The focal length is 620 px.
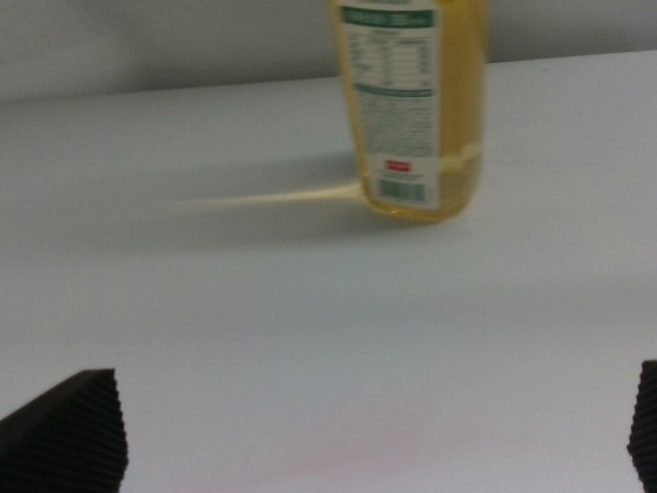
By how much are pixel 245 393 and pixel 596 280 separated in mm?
167

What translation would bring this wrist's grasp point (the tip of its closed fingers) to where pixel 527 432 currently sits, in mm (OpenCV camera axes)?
(67, 39, 120)

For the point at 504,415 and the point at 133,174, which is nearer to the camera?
the point at 504,415

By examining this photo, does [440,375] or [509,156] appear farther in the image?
[509,156]

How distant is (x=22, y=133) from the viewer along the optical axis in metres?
0.450

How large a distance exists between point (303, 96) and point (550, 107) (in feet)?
0.529

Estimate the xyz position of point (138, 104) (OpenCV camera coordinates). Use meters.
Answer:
(-0.136, -0.102, 0.450)

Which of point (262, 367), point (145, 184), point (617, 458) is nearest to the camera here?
point (617, 458)

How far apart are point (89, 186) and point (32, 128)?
0.323 ft

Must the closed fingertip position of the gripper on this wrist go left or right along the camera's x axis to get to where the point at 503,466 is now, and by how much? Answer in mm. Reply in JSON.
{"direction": "right", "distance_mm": 55}

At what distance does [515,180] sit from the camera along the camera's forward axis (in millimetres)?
335

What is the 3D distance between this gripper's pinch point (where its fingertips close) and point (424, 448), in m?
0.134

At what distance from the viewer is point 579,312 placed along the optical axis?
0.271 metres

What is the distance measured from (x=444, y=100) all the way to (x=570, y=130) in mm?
123

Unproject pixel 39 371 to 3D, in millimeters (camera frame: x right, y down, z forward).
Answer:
(-137, 59, 299)

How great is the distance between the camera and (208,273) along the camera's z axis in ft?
1.066

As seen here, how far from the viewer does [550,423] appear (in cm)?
23.9

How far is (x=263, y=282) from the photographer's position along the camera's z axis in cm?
31.4

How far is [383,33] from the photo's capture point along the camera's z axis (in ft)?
0.812

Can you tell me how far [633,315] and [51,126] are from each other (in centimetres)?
39.5

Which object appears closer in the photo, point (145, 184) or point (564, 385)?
point (564, 385)

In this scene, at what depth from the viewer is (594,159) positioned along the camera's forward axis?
0.335 meters

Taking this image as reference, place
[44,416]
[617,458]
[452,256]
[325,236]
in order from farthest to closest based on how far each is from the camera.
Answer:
1. [325,236]
2. [452,256]
3. [617,458]
4. [44,416]

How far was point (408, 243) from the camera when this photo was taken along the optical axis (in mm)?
316

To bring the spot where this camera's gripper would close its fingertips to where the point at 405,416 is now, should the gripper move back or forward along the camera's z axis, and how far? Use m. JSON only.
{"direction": "forward", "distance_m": 0.133}

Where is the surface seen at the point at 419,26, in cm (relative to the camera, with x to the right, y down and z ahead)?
(3.5, -8.5, 24.1)

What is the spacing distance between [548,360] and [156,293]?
192 mm
